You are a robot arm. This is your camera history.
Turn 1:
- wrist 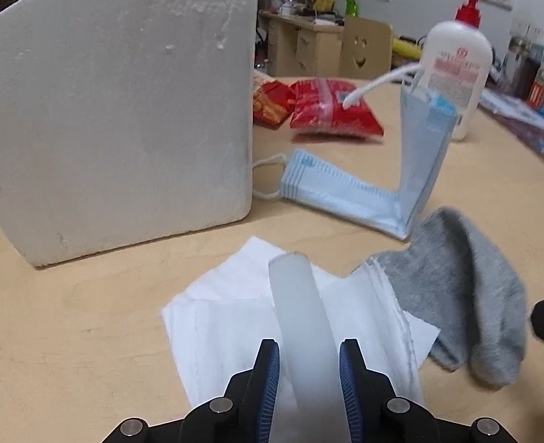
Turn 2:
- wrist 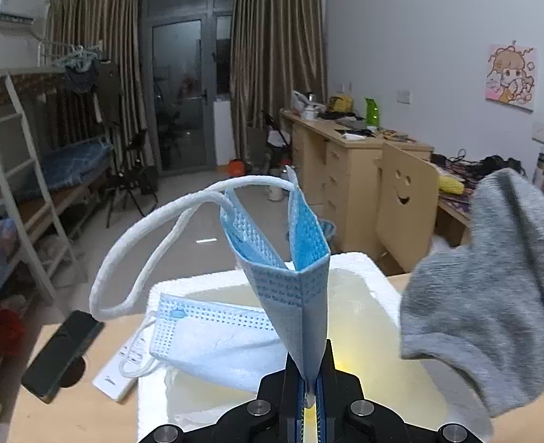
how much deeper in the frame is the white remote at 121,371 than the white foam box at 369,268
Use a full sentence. How much farther the white remote at 121,371 is than the white foam box at 369,268 from the camera: 7.6 cm.
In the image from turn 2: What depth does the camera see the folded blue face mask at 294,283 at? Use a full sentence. From the look of it, the folded blue face mask at 294,283 is 6.2 cm from the camera.
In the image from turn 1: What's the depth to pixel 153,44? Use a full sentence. The camera is separated from pixel 153,44 by 10.3 cm.
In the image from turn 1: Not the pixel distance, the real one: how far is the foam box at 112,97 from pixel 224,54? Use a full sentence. The vector from the foam box at 112,97 to pixel 224,54 has a length of 5.2 cm.
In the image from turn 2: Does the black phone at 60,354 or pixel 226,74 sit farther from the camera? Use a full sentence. Ranking the black phone at 60,354 and pixel 226,74 by depth, the farther comes out as pixel 226,74.
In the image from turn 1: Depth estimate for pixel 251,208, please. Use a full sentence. Pixel 251,208 sits 20.0 cm from the camera.
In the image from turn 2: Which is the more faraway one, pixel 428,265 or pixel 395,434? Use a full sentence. Between pixel 428,265 and pixel 395,434, the greater distance from the camera belongs to pixel 428,265.
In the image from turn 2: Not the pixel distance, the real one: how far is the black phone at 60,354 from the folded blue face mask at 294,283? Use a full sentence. The 3D distance between the black phone at 60,354 and the folded blue face mask at 294,283 comes to 43.6 cm.
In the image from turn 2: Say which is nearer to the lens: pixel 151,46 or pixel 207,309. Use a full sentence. The nearer to the camera, of pixel 151,46 and pixel 207,309, is pixel 207,309.
